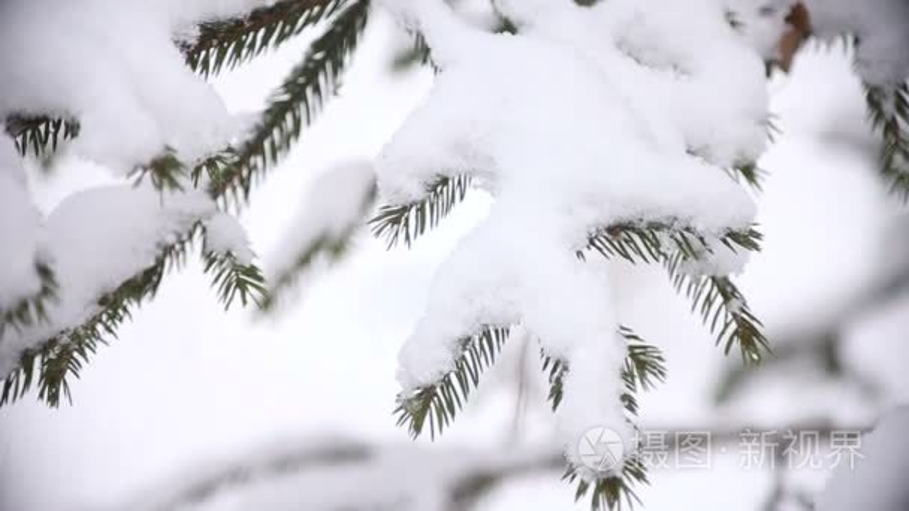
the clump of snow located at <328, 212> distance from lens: 399 millimeters
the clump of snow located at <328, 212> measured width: 36 millimeters
